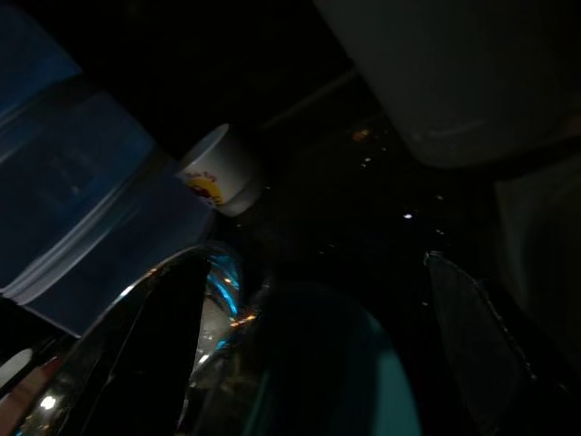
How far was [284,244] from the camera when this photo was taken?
34.1 centimetres

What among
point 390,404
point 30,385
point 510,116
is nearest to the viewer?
point 390,404

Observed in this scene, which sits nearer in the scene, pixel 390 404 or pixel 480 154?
pixel 390 404

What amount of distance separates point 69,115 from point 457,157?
0.375 metres

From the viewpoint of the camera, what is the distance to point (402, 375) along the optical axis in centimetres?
16.5

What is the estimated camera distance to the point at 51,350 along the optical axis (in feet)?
1.312

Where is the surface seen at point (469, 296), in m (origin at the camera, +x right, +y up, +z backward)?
(0.042, -0.019, -0.084)

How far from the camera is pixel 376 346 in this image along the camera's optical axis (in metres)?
0.178

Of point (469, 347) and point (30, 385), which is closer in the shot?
point (469, 347)

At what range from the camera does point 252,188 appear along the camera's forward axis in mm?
443

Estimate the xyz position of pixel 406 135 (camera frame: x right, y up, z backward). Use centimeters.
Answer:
(8.7, 5.7, -27.0)

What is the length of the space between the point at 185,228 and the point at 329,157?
192 mm

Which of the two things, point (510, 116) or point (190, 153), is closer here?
point (510, 116)

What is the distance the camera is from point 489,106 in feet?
0.709

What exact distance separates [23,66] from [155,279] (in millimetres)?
404

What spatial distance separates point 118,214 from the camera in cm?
38.5

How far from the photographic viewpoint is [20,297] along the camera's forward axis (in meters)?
0.371

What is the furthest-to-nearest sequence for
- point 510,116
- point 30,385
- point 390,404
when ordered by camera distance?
point 30,385 → point 510,116 → point 390,404

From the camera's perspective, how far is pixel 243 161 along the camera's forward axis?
0.438m

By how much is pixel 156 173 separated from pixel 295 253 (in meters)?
0.210

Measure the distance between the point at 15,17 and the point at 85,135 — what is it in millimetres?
132

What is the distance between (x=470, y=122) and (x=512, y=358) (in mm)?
193

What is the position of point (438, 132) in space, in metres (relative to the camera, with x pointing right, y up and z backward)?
(0.100, 0.054, -0.244)
